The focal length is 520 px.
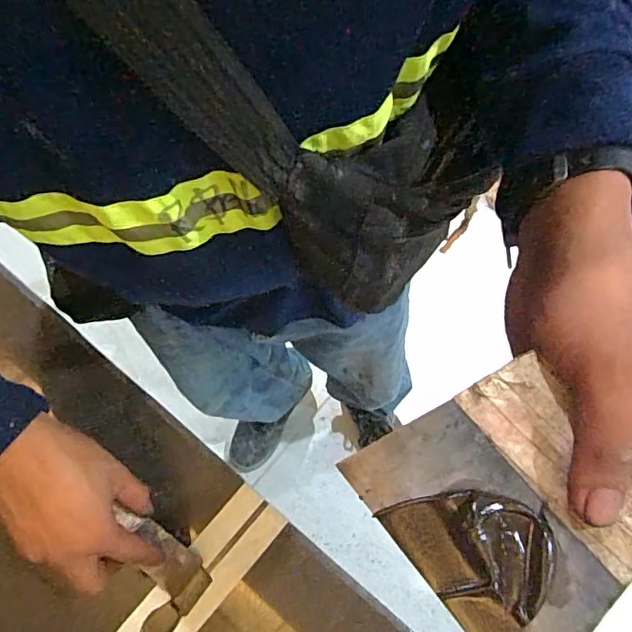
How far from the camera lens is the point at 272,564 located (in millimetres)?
454

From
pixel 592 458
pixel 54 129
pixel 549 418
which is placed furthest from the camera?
pixel 54 129

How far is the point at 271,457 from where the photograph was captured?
50.75 inches

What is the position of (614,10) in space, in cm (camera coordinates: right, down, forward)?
(15.0, -15.1, 27.6)

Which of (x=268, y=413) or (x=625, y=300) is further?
(x=268, y=413)

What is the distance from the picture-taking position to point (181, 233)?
30.4 cm

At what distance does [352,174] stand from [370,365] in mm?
510

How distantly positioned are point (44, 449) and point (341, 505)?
1.006 metres

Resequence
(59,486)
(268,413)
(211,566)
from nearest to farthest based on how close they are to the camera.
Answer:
(59,486), (211,566), (268,413)

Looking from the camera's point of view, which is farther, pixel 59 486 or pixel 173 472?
pixel 173 472

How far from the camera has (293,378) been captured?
1.100 meters

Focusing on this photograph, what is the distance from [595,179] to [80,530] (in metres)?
0.377

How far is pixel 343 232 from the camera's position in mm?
319

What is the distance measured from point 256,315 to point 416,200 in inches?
11.73

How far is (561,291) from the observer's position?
0.680 ft

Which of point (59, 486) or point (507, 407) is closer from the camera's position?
point (507, 407)

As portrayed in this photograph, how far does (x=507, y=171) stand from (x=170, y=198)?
180 mm

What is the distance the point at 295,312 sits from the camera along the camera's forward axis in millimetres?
587

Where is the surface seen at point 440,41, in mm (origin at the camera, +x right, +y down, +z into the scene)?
(70, -150, 306)

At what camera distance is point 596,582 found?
0.596 ft

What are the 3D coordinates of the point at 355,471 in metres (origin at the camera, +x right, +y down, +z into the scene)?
(0.017, 0.067, 0.216)

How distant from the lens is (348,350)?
2.408 ft

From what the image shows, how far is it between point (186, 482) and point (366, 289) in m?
0.261
